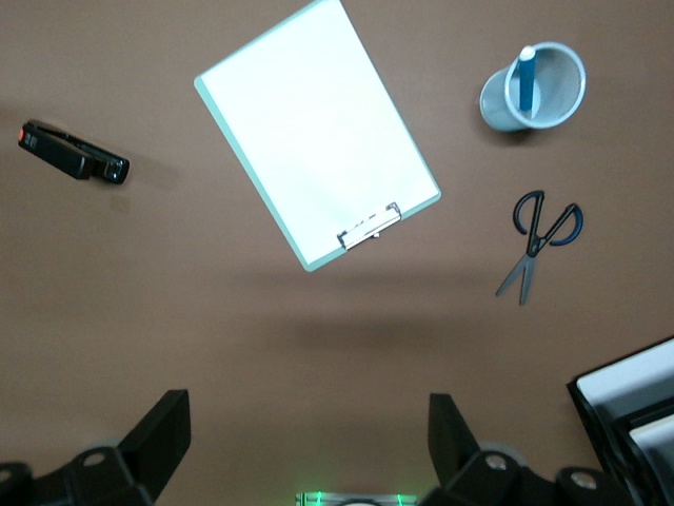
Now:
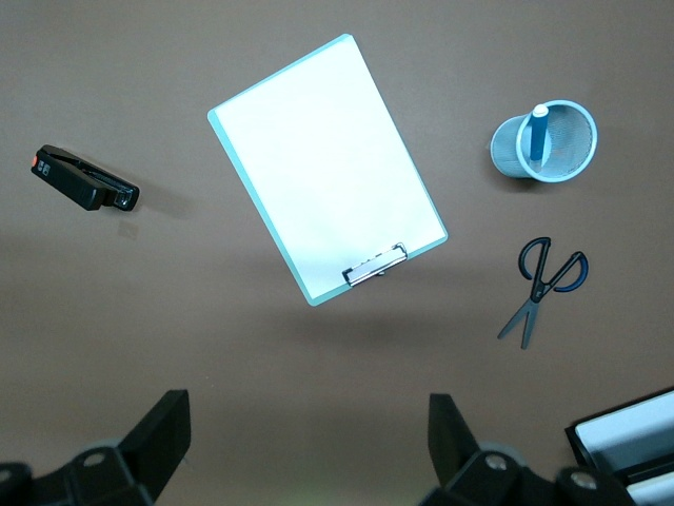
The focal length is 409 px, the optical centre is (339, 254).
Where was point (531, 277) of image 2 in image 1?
[526, 232]
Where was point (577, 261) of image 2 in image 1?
[572, 214]
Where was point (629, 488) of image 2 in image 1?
[631, 434]
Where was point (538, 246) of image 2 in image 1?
[532, 200]
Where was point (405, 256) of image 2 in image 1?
[400, 216]
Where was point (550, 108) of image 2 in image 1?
[537, 51]
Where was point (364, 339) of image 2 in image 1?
[362, 303]
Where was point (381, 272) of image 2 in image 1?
[376, 234]
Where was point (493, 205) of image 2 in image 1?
[485, 160]
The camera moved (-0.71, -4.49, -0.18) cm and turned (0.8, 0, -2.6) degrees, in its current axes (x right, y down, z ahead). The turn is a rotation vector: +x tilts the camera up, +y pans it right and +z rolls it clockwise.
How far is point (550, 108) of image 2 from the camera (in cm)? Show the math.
Match in image 1: (537, 51)
Lens distortion: small
Without the rotation = (537, 51) rotated by (-0.8, 0, 2.6) degrees = (545, 67)
Parallax in y = 67 - 108 = -41 px
Pixels from centre = 67 - 254 = -187 px
Depth = (focal length * move down - pixels from centre * move ahead) / parallax = (409 * (-4.49) - (-187) * (-0.18)) / (-41) = (-1836.41 - 33.66) / (-41) = -1870.07 / (-41) = 45.6 cm
